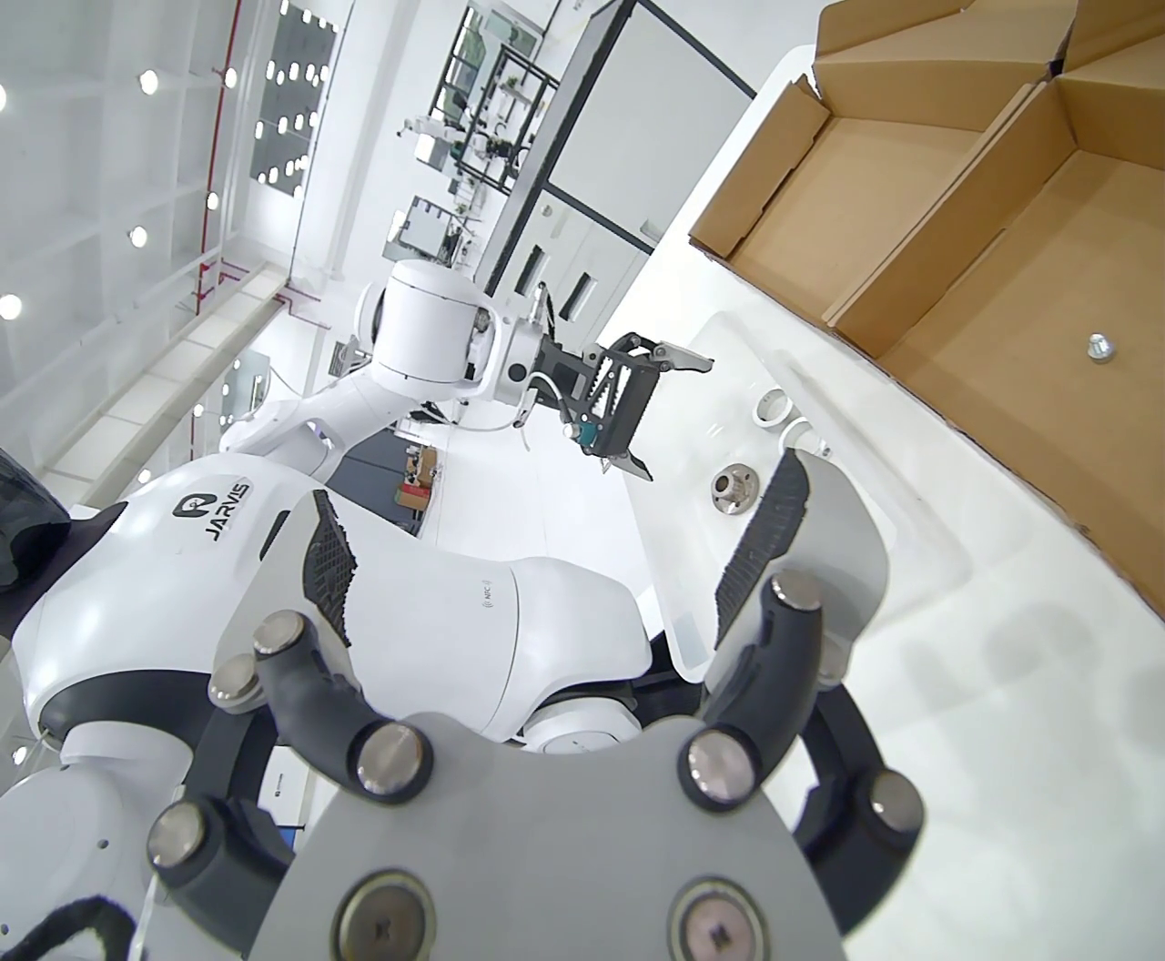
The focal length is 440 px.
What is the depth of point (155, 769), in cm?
30.5
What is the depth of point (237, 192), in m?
4.901
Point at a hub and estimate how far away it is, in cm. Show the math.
Position in the image: (737, 486)
Opposite edges: (735, 464), (735, 515)
Span in pixels = 515 - 464 = 51 px
Physical span ≈ 5.4 cm
Depth = focal length * physical span / span in pixels = 440 * 5.4 / 51 = 46.6 cm
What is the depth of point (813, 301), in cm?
44.6
